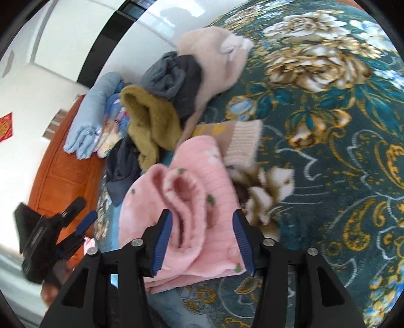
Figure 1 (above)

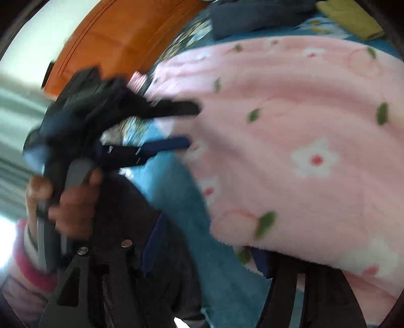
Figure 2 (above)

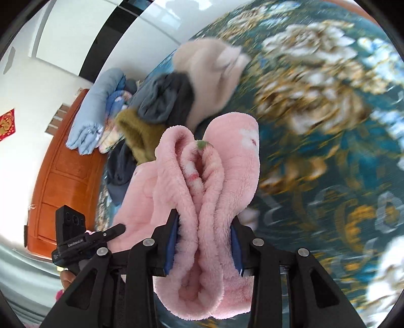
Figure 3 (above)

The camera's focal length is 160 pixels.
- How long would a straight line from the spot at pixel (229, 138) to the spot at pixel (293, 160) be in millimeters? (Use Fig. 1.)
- approximately 121 mm
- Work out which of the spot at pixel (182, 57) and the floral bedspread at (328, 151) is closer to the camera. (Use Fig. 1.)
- the floral bedspread at (328, 151)
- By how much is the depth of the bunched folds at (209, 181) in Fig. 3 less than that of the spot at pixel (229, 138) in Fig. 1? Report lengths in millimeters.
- 146 mm
